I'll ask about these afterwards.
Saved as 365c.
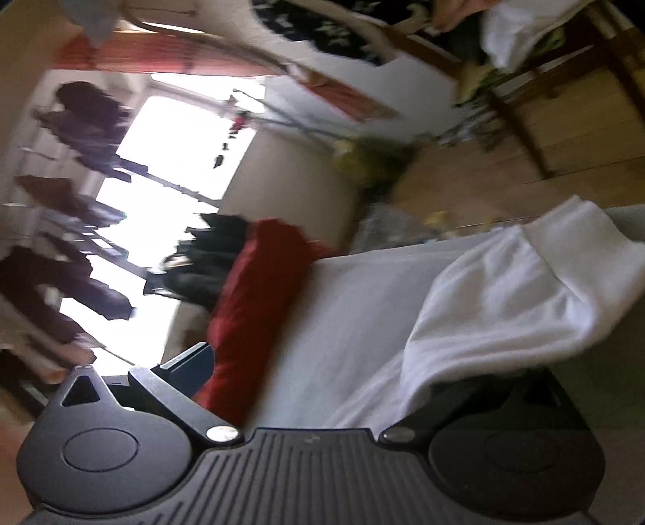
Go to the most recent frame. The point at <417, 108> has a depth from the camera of 117.0cm.
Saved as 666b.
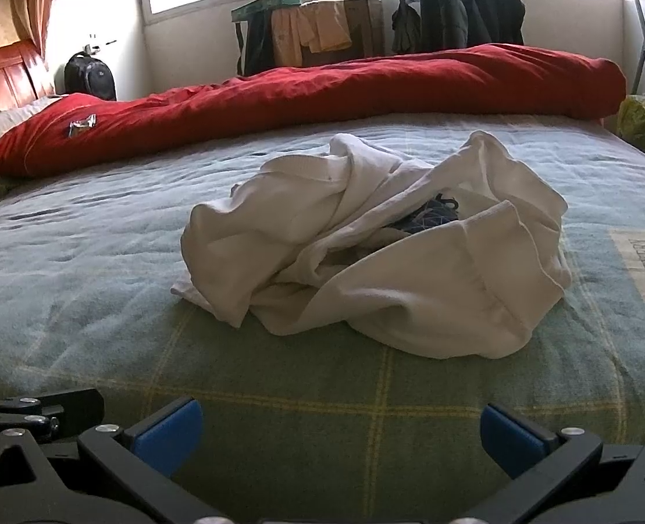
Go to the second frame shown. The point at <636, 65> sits 187.1cm from the camera.
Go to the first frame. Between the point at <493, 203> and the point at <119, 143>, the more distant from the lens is the point at <119, 143>.
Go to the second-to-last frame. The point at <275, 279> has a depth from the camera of 62.1cm.
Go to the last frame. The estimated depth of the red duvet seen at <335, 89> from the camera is 88.4cm.
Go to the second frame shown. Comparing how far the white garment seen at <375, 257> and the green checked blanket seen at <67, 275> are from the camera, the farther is the green checked blanket.
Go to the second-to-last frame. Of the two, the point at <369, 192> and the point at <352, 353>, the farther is the point at <369, 192>.
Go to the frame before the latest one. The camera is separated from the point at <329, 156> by 230.3cm.
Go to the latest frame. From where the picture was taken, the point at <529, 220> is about 31.6cm away.
